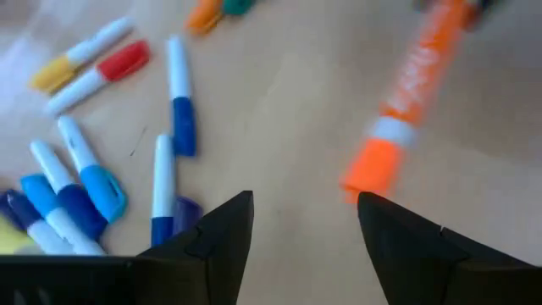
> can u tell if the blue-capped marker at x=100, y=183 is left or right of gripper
left
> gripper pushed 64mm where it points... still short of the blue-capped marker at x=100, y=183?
no
